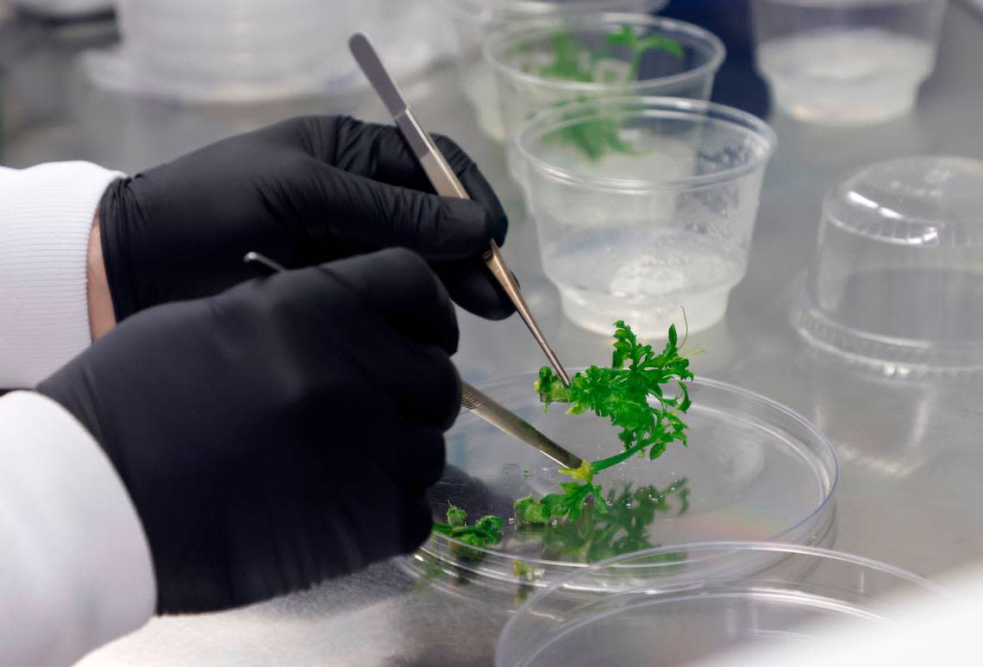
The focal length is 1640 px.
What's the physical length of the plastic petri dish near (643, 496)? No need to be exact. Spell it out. Thirteen centimetres.
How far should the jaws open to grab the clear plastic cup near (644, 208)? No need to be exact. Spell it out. Ten centimetres.
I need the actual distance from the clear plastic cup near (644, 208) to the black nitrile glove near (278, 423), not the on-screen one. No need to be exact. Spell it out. Twenty-one centimetres.
